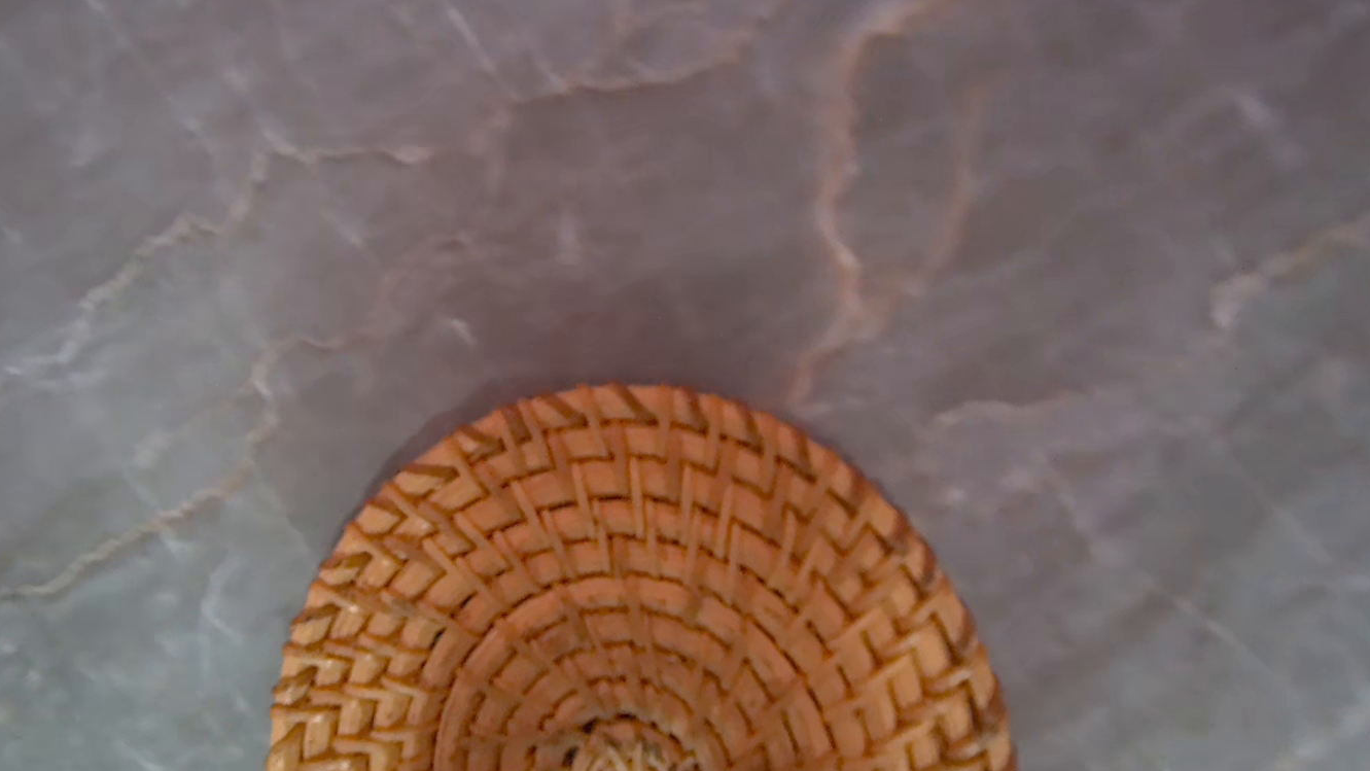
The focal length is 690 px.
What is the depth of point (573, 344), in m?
0.106
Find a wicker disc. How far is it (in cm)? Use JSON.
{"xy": [639, 662], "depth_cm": 9.9}
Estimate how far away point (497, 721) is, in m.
0.101
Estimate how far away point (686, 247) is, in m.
0.104
